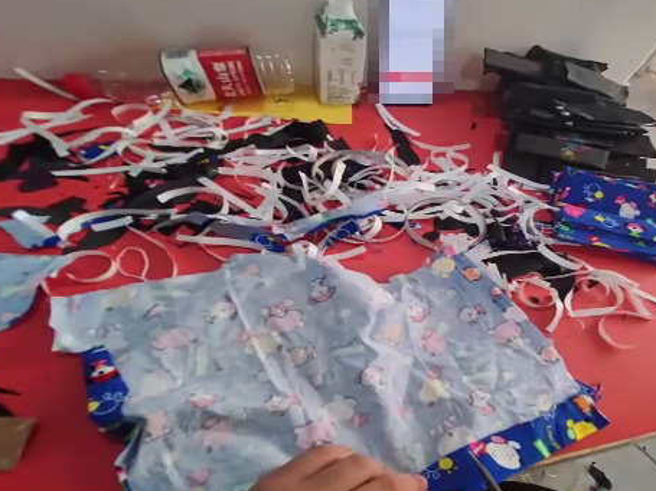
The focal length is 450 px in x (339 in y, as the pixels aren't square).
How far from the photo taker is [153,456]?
279mm

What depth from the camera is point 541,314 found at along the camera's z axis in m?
0.353

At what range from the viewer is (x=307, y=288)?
0.353 meters

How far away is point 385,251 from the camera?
0.403 metres

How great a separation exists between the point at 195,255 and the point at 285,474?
0.237 metres

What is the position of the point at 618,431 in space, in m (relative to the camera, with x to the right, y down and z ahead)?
(0.213, 0.181, 0.281)

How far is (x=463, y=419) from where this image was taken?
0.920ft

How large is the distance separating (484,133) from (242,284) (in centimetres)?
39.0

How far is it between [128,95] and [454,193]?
14.65 inches

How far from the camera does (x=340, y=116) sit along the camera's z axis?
556 mm

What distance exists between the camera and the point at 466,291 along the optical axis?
0.362 m

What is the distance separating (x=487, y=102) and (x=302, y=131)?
10.77 inches

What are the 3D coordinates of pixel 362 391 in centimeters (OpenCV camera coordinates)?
(2.6, 13.4, 30.2)

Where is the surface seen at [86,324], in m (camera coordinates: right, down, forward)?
(-0.164, 0.077, 0.356)

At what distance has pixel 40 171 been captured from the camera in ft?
1.525

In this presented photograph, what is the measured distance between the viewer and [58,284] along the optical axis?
382 millimetres
